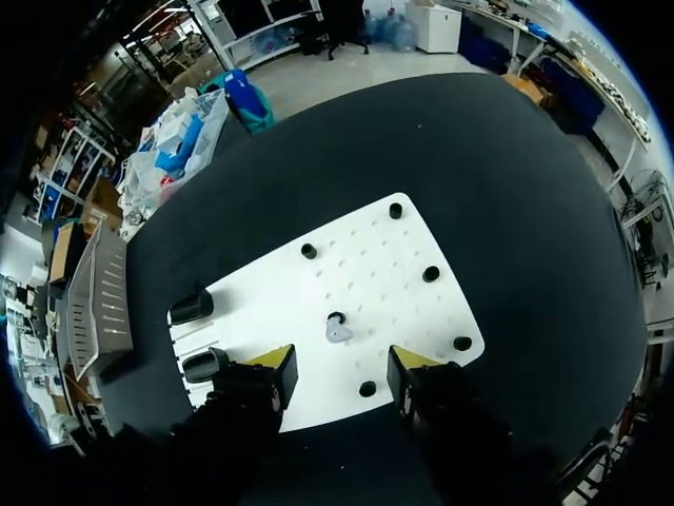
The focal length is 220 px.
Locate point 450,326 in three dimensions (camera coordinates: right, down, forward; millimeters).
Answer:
(85, 48, 155)

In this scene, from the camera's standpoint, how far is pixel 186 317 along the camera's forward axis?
172mm

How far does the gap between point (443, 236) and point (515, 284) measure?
0.083 m

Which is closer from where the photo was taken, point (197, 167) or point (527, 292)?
point (527, 292)

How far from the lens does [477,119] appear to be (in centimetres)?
20.9

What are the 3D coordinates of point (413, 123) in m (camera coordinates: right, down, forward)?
(0.087, -0.171, 0.220)

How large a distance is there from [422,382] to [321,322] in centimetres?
10.9

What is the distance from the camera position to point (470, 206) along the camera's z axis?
18.3 cm

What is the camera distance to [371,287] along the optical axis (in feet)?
0.570

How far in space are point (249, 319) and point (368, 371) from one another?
0.113 metres

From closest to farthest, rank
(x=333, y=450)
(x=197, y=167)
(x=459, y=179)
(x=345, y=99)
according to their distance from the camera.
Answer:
1. (x=333, y=450)
2. (x=459, y=179)
3. (x=345, y=99)
4. (x=197, y=167)

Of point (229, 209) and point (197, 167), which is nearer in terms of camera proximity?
point (229, 209)

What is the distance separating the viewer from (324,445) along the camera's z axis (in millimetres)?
151

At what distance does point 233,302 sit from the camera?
0.193 meters

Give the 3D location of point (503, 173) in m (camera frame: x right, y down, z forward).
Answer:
(0.181, -0.102, 0.184)

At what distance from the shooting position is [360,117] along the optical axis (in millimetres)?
236

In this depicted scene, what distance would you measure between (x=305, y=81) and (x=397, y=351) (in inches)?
87.52

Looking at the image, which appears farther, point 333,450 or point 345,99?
point 345,99

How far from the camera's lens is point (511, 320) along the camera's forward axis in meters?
0.150

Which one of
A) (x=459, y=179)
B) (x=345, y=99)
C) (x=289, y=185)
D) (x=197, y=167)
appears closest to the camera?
(x=459, y=179)

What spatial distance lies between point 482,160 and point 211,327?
13.44 inches

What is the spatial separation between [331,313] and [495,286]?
14.5cm

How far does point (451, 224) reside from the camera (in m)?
0.182
